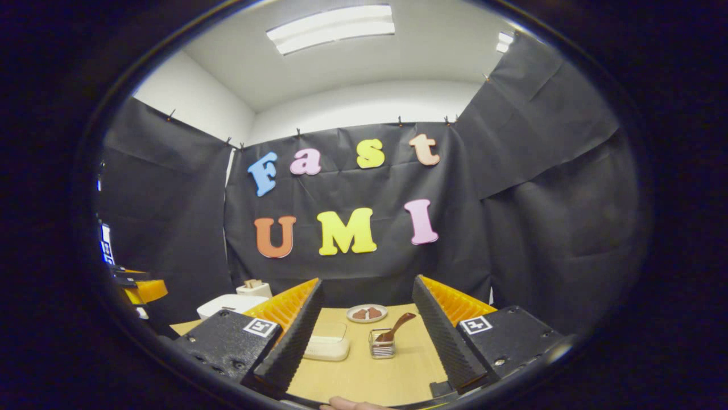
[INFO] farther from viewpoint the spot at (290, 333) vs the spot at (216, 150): spot at (216, 150)
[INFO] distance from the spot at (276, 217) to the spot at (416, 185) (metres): 1.01
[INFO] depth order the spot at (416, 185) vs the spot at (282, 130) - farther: spot at (282, 130)
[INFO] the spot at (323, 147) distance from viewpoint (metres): 1.35
